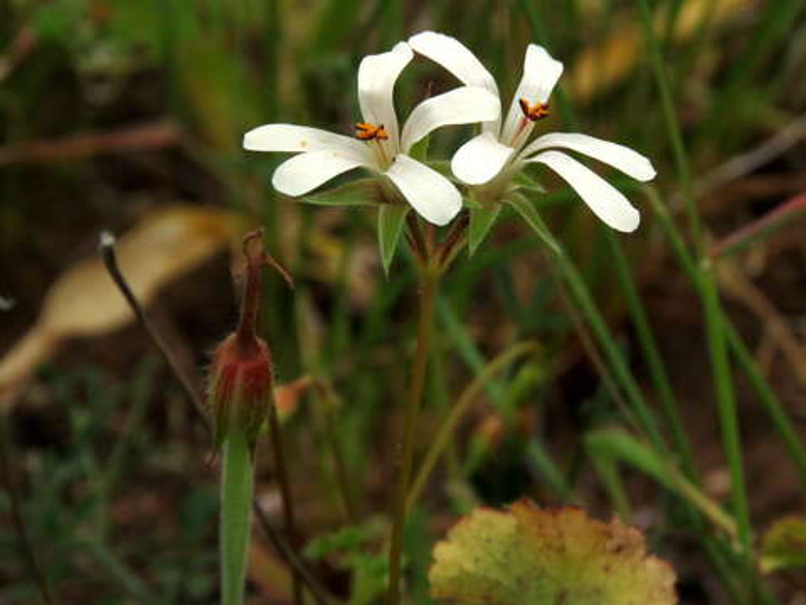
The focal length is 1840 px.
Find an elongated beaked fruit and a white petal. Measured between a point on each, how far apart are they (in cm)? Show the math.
Elongated beaked fruit: at (244, 358), depth ~ 16.7 cm
White petal: at (598, 152), depth ~ 16.8 cm
Difference across the image ~ 3.7 cm
Depth difference = 16.8 - 16.7 = 0.1 cm
Total distance = sqrt(difference across the image**2 + depth difference**2) = sqrt(3.7**2 + 0.1**2) = 3.7 cm
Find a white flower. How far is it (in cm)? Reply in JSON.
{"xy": [379, 140], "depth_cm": 17.1}
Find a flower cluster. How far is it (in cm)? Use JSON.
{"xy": [473, 157], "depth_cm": 16.0}
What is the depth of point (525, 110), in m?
0.171
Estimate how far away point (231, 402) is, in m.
0.166
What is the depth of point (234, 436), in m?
0.168
